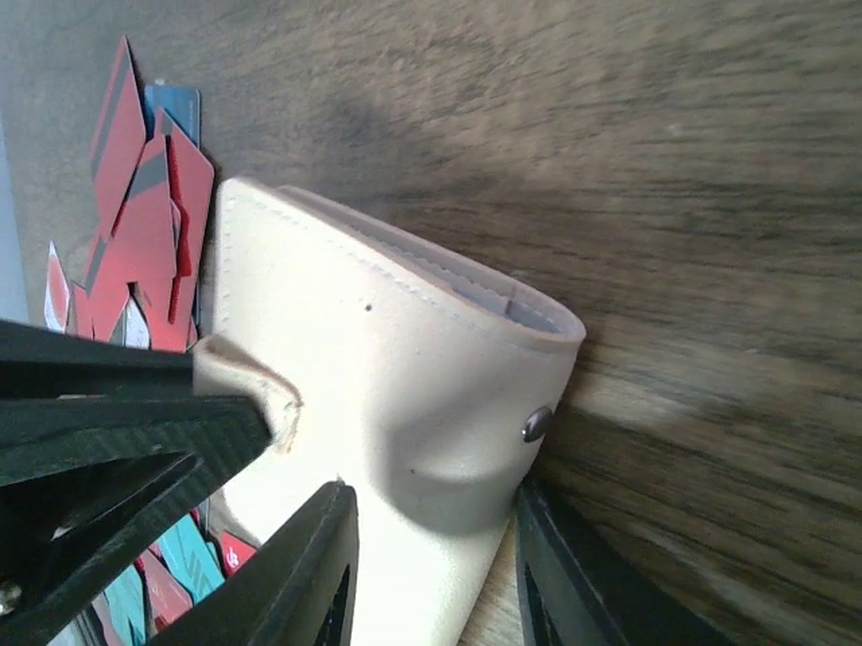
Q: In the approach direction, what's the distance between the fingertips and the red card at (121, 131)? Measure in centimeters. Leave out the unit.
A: 17.4
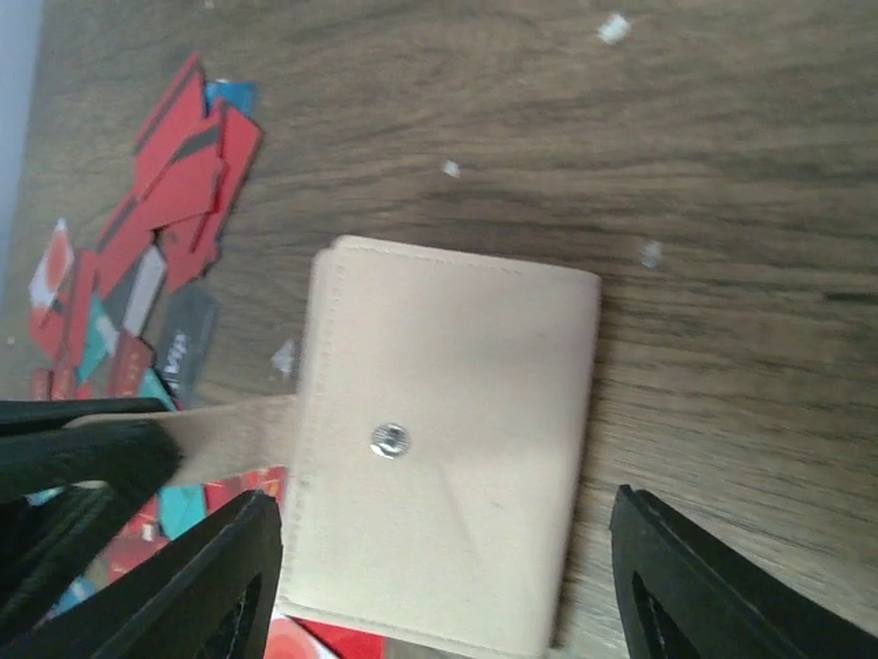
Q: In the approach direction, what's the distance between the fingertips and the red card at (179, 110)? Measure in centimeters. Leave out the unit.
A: 27.1
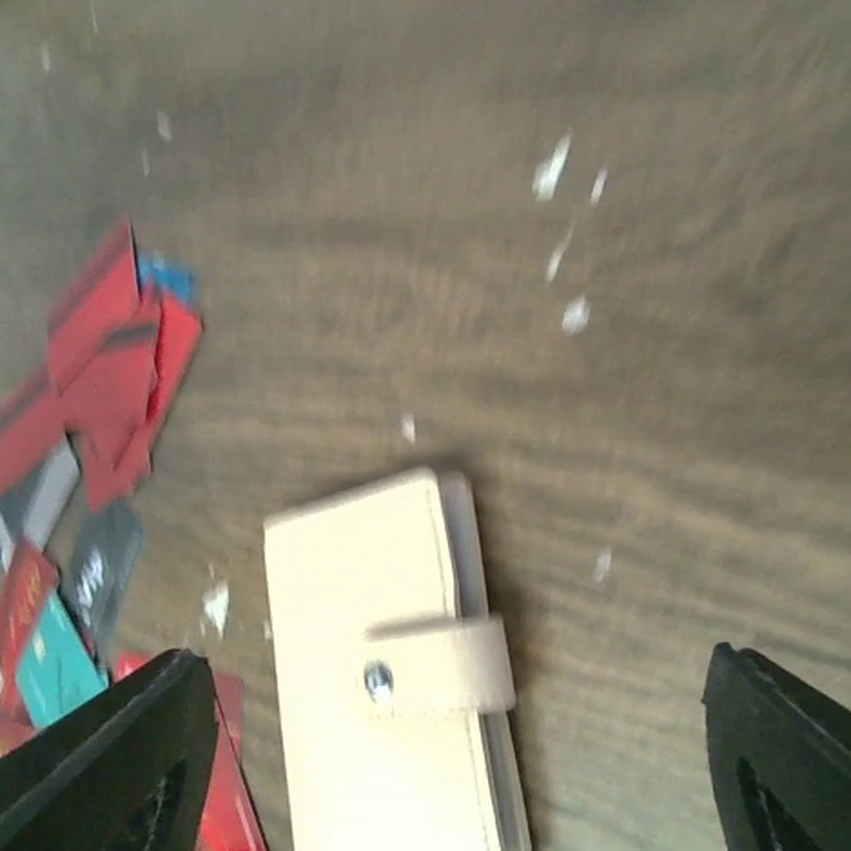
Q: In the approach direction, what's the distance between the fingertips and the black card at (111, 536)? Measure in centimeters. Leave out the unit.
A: 19.8
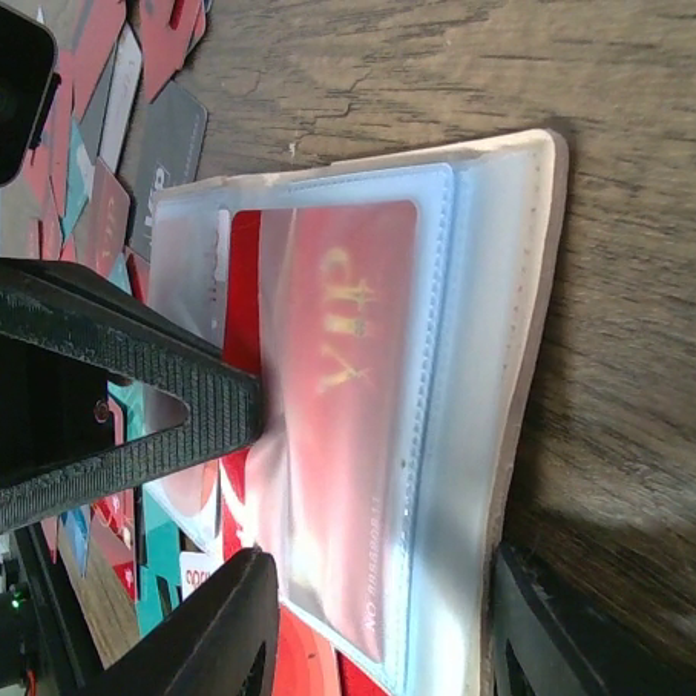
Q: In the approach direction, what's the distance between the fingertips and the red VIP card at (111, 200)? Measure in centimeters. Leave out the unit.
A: 19.5
